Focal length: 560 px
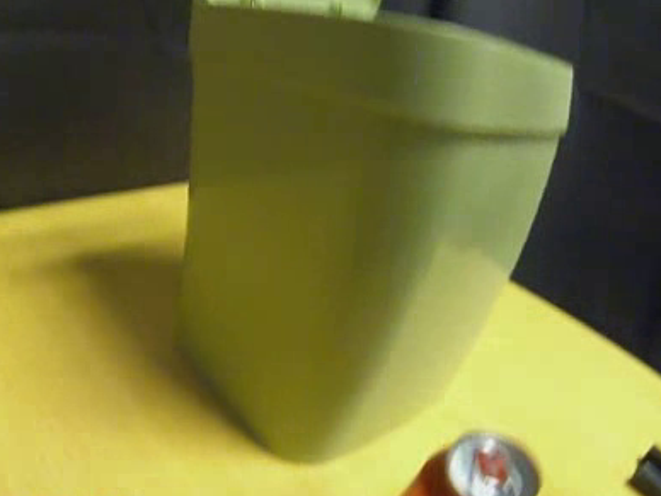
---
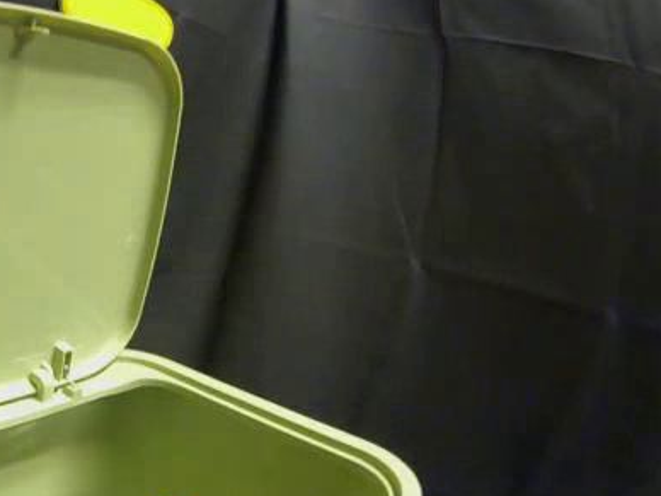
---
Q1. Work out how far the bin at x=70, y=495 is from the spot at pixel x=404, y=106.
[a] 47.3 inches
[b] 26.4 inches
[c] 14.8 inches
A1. b

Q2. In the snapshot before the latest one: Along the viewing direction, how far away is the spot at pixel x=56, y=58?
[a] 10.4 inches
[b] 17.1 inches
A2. b

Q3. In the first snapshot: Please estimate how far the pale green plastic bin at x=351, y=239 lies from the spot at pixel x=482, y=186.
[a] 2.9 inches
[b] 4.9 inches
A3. a

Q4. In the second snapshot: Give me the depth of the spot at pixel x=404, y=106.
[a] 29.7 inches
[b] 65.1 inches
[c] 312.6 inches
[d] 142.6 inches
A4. a

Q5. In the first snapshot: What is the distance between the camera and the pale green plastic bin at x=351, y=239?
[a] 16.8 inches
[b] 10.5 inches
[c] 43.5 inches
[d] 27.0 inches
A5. b

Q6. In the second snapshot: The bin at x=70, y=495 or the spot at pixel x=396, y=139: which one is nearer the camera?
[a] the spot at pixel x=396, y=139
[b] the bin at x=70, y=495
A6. b

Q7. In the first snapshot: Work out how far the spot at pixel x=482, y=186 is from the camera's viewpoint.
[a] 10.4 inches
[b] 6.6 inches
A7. a

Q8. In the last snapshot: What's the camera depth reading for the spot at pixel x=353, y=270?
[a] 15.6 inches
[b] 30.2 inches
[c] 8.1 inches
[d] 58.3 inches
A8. b

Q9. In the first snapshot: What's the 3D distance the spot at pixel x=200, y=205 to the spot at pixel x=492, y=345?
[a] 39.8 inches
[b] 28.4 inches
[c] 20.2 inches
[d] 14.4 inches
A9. d

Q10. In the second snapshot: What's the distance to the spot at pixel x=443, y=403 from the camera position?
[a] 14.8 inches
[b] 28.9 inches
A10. b

